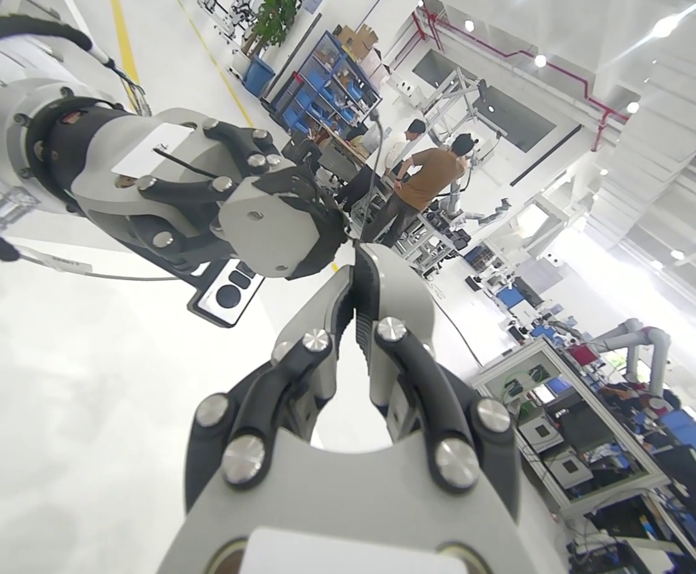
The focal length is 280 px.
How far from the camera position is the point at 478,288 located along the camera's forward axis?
20.898 ft

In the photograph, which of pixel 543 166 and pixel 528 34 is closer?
pixel 528 34

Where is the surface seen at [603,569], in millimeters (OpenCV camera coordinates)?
(1721, 1885, 2011)

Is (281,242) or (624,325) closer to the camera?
(281,242)

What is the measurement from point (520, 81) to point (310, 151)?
186.33 inches

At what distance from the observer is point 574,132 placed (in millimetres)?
5043

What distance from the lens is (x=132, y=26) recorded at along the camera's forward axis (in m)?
2.707

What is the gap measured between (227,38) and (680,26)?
636.5 centimetres

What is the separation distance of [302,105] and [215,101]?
5.787ft

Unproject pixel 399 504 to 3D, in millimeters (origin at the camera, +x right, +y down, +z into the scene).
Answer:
(9, 39, 55)

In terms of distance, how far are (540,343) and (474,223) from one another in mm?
2350

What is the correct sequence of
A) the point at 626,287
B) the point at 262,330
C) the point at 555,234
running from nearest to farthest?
the point at 262,330
the point at 626,287
the point at 555,234

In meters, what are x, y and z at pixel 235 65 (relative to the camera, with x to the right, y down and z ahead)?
(-1.867, -3.701, 4.335)

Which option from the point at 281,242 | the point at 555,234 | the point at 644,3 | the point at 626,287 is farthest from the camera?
the point at 555,234

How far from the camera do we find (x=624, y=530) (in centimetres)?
228.2

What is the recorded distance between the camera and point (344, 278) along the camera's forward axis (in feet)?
0.373

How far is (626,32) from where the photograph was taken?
10.366ft

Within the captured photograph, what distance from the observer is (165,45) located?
304.7cm

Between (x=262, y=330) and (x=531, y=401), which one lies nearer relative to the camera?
(x=262, y=330)

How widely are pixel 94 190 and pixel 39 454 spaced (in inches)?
12.33

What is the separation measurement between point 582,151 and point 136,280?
7.102m

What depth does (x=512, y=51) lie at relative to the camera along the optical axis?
15.659 feet

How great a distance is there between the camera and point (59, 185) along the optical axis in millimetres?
143
